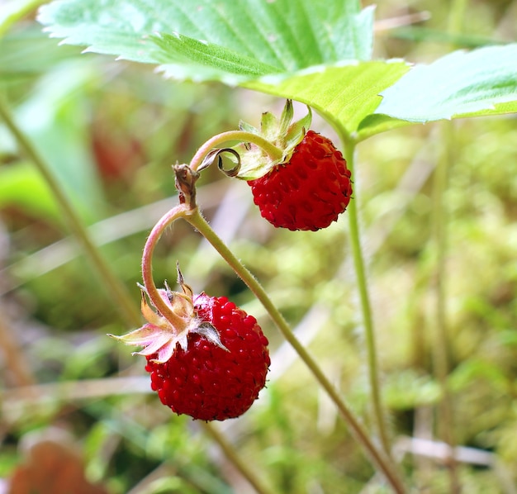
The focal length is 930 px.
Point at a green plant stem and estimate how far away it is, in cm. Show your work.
Position in the image: (365, 307)
Edges: (343, 139), (390, 456)
Size in the image = √((390 − 343)² + (456 − 139)²) = 320 px
Real size ≈ 3.7 cm
Depth = focal length × real size ÷ size in the image = 930 × 3.7 ÷ 320 = 10.8 cm
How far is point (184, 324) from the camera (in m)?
0.087
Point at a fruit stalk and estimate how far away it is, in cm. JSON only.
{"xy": [234, 138], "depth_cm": 8.2}
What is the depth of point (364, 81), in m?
0.086
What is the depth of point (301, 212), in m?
0.086
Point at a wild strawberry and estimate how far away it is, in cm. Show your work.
Position in the image: (203, 355)
Edges: (142, 301), (254, 400)
Size in the image = √((254 − 142)² + (400 − 301)²) = 149 px
Real size ≈ 1.4 cm
Depth = focal length × real size ÷ size in the image = 930 × 1.4 ÷ 149 = 8.7 cm
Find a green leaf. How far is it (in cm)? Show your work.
Position in the image: (338, 89)
Edges: (242, 84), (409, 68)
Size in the image = √((409 − 242)² + (84 − 68)²) = 168 px
Real size ≈ 1.6 cm
Depth = focal length × real size ÷ size in the image = 930 × 1.6 ÷ 168 = 8.9 cm
